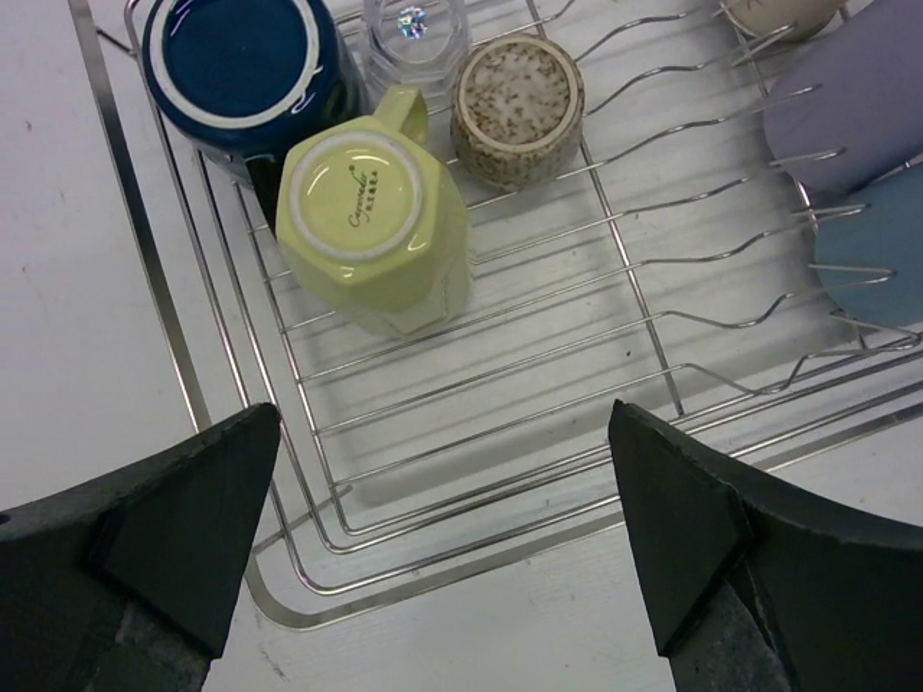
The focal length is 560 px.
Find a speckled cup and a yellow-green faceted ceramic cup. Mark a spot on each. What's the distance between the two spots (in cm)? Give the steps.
Speckled cup: pixel (517, 116), depth ≈ 27.3 cm
Yellow-green faceted ceramic cup: pixel (372, 224), depth ≈ 20.1 cm
Offset across the image ≈ 9.0 cm
Depth offset = 27.3 - 20.1 = 7.2 cm
Total distance = √(offset across the image² + depth offset²) = √(9.0² + 7.2²) = 11.5 cm
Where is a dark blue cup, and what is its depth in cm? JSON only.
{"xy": [248, 75], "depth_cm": 23.3}
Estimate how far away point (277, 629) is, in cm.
32.4
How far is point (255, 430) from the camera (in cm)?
13.6
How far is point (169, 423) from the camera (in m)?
0.332
